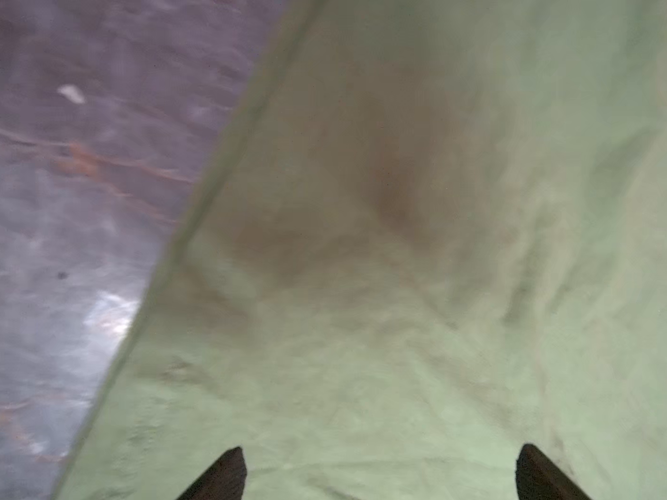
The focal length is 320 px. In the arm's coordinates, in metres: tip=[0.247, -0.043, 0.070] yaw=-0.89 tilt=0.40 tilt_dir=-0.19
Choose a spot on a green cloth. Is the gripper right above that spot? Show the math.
Green cloth: pixel (508, 235)
Going straight down, the gripper lands at: (336, 368)
Error right in the image: about 0.093 m
Error up in the image: about 0.057 m
Image right, in the arm's axes = (cos(yaw), sin(yaw)) = (cos(-0.89), sin(-0.89)) = (0.629, -0.777)
Image up, in the arm's axes = (-sin(yaw), cos(yaw)) = (0.777, 0.629)
Move = error right * image right + error up * image up = 0.093 * (0.629, -0.777) + 0.057 * (0.777, 0.629) = (0.103, -0.036) m
New position = tip + move = (0.247, -0.043) + (0.103, -0.036) = (0.350, -0.079) m
Length of the move = sqrt(0.103^2 + (-0.036)^2) = 0.109 m
Lined up (within 0.02 m)? 0.109 >= 0.02, so no
